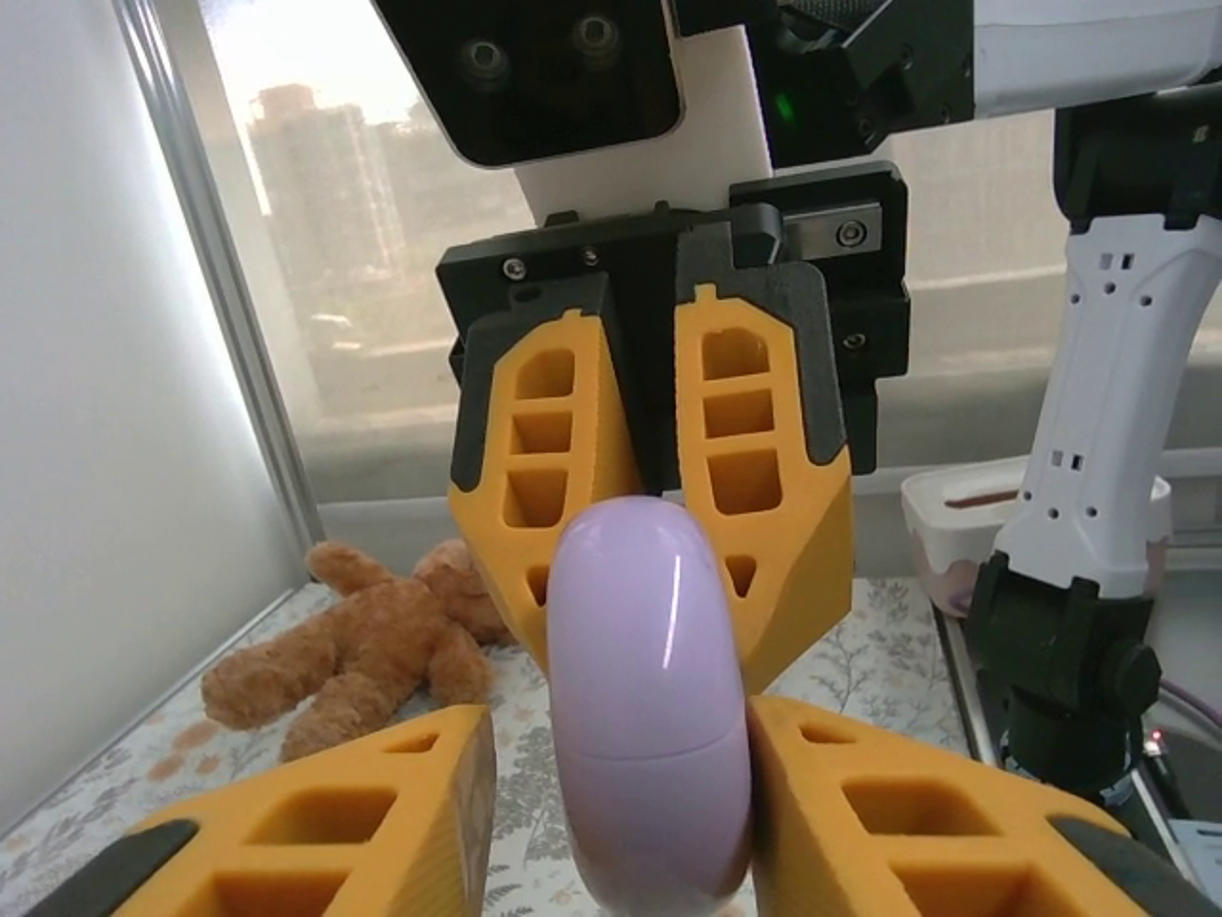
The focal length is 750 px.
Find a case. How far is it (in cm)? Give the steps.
Pixel: (650, 631)
Edges: (550, 719), (745, 694)
Apparent span = √((745 - 550)² + (719 - 694)²) = 197 px
Real span ≈ 2.0 cm
Depth = focal length × real span / apparent span = 750 × 2.0 / 197 = 7.6 cm
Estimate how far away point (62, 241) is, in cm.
70.6
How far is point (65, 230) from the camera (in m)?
0.711
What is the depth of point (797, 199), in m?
0.155
